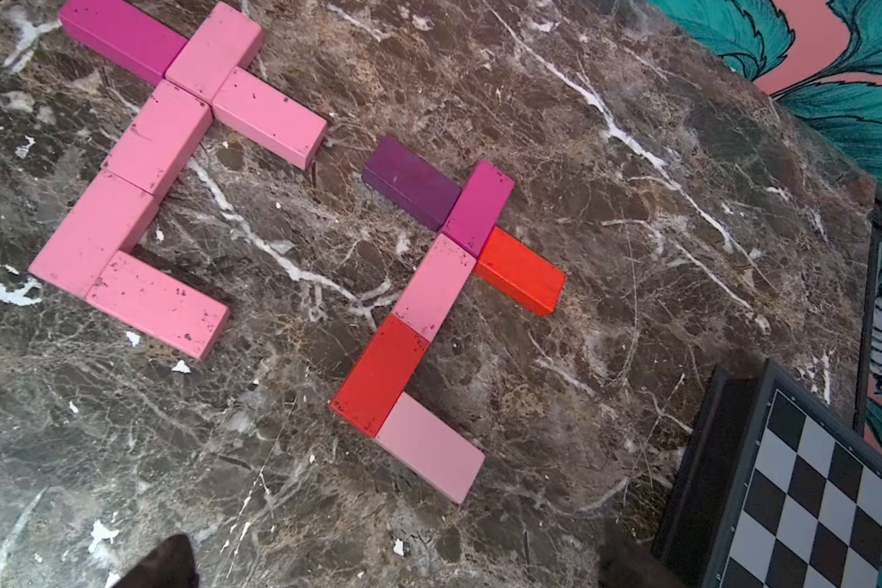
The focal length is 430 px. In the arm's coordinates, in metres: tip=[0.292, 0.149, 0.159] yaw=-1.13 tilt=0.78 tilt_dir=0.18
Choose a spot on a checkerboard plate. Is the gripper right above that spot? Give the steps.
Checkerboard plate: at (805, 514)
Going straight down, the gripper lands at: (326, 489)
Offset right in the picture ~ 0.304 m
Offset up in the picture ~ -0.015 m
Picture right, in the arm's axes = (cos(yaw), sin(yaw)) = (cos(-1.13), sin(-1.13)) = (0.427, -0.904)
Picture up, in the arm's axes = (-sin(yaw), cos(yaw)) = (0.904, 0.427)
Move = offset right * picture right + offset up * picture up = 0.304 * (0.427, -0.904) + (-0.015) * (0.904, 0.427) = (0.116, -0.281) m
New position = tip + move = (0.292, 0.149) + (0.116, -0.281) = (0.408, -0.132) m
Length of the move = sqrt(0.116**2 + (-0.281)**2) = 0.304 m
Lined up (within 0.02 m)? 0.304 >= 0.02, so no
